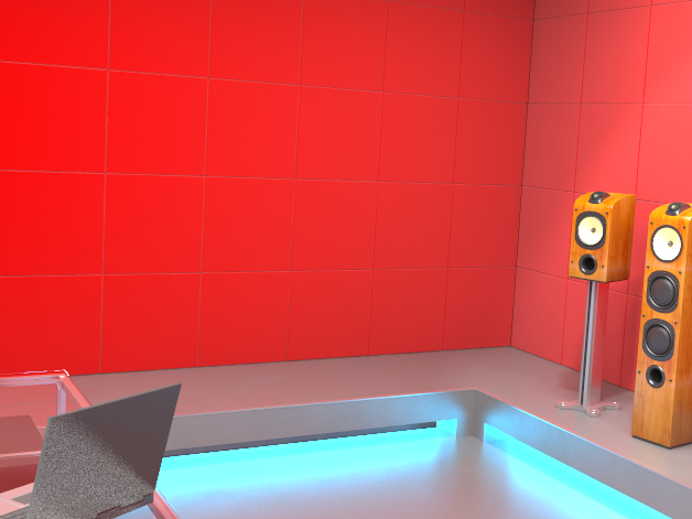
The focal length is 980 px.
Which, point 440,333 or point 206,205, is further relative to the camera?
point 440,333

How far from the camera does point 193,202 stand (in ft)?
16.5

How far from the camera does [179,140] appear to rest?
4956 millimetres

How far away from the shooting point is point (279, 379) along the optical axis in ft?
16.4

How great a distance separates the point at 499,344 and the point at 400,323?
2.40 feet

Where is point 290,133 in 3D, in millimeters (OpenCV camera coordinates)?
(-295, -670, 5215)

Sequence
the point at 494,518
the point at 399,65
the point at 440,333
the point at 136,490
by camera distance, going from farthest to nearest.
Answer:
the point at 440,333, the point at 399,65, the point at 494,518, the point at 136,490

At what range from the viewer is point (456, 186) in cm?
572

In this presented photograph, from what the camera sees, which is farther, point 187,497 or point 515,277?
point 515,277

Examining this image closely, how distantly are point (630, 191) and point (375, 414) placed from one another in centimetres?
178

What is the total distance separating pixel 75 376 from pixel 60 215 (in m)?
0.80

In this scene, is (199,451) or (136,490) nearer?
(136,490)

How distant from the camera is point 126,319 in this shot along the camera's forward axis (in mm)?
4969

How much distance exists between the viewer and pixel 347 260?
5.47 metres

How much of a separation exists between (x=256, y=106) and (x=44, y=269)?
1334mm

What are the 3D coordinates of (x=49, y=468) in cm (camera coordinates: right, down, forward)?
(-55, 39, 186)

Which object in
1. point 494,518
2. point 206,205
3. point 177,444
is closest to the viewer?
point 494,518

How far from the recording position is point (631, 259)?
5.06 meters

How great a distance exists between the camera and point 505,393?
4.92m

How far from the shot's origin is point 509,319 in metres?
6.02

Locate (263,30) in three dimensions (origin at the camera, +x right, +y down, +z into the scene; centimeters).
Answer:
(-42, -119, 507)

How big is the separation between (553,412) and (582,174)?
1480 millimetres

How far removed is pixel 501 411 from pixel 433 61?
2.04m
